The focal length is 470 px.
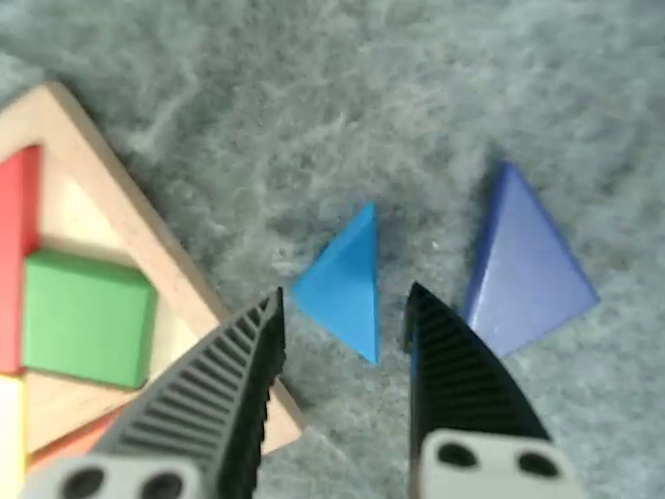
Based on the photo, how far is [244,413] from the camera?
0.289ft

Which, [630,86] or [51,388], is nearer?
[630,86]

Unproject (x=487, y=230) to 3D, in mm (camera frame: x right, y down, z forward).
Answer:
(42, -5, 125)

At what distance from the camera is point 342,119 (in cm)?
12.3

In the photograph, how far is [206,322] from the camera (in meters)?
0.13

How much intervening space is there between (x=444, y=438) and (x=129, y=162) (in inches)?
4.15

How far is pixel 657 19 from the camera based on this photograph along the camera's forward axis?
11.2 centimetres

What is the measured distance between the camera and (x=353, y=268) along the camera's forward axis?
0.12 meters

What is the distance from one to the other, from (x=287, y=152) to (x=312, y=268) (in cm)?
3.2

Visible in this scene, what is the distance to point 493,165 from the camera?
0.411 ft

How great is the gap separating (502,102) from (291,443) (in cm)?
12.4

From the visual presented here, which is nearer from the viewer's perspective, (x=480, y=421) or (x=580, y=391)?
(x=480, y=421)

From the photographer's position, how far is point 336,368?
147 millimetres

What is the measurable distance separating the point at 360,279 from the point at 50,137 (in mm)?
86

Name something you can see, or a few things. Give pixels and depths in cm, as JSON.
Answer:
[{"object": "green square", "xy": [88, 317], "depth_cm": 13.4}, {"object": "tray", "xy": [136, 222], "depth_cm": 12.6}, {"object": "light blue triangle", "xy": [348, 274], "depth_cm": 12.4}]

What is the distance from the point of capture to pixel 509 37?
0.12m

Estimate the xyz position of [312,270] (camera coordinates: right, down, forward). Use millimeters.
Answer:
(-5, 6, 128)

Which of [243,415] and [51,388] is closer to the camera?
[243,415]
